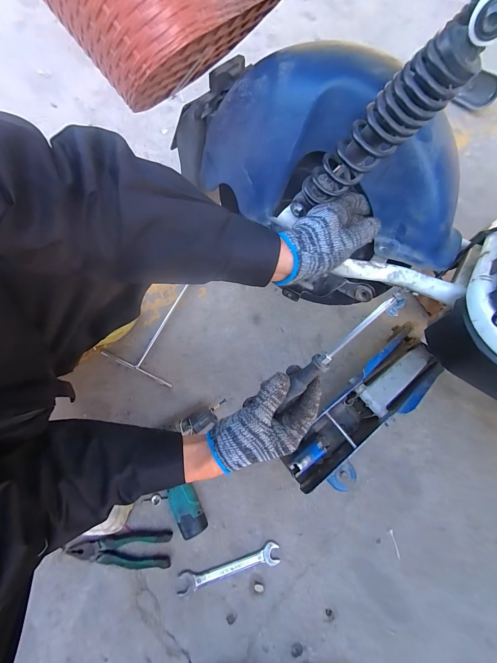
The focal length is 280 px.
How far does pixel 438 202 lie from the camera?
321mm

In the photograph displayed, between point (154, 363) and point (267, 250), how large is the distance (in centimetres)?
45.5

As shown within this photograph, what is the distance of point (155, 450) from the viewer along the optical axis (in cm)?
33.6

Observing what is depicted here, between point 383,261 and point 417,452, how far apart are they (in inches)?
16.09

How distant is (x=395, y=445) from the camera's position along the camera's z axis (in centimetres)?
57.1

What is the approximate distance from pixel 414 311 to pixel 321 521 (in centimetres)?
50.6

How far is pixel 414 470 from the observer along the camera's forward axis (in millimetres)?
547

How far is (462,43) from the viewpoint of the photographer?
188 millimetres

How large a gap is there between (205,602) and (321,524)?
24.8 cm

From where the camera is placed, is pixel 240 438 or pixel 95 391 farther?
pixel 95 391

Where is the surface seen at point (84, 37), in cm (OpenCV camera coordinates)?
(-17.6, -31.5, 29.8)

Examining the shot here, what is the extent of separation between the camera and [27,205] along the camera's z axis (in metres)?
0.213

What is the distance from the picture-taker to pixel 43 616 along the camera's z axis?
1.684 feet

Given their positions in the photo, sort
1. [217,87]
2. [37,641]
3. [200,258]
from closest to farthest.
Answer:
[200,258]
[217,87]
[37,641]

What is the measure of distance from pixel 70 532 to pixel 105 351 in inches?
16.33

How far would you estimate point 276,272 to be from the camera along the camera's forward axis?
318 millimetres

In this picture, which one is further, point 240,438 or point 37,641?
point 37,641

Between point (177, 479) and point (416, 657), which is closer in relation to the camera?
point (177, 479)

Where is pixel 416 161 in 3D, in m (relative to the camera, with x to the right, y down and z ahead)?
(0.180, -0.182, 0.299)

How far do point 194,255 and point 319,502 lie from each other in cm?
51.5

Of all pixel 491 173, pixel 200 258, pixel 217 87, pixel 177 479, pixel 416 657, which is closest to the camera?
pixel 200 258

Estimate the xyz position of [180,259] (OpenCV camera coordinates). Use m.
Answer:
(-0.071, -0.075, 0.290)

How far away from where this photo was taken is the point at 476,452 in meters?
0.559
